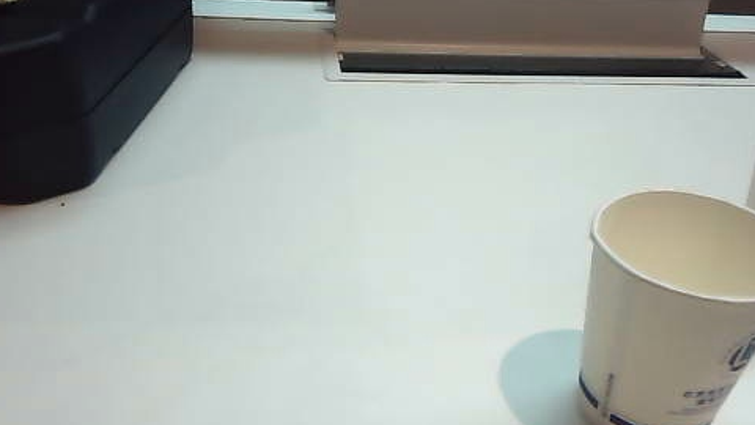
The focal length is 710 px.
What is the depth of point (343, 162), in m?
0.469
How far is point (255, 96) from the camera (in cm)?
54.6
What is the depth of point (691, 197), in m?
0.284
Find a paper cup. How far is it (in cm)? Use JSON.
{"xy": [683, 315], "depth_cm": 23.4}
